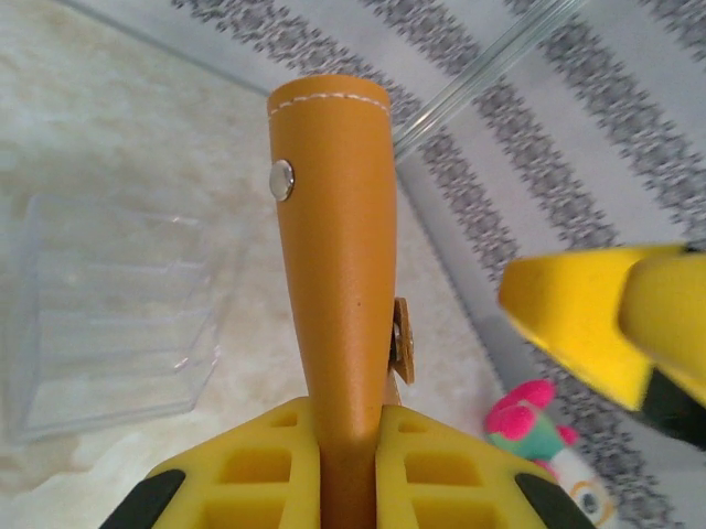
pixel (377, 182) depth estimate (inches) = 2.9
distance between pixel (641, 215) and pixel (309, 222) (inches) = 27.6
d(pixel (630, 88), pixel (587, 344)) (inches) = 26.6
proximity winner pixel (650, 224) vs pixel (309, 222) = pixel (309, 222)
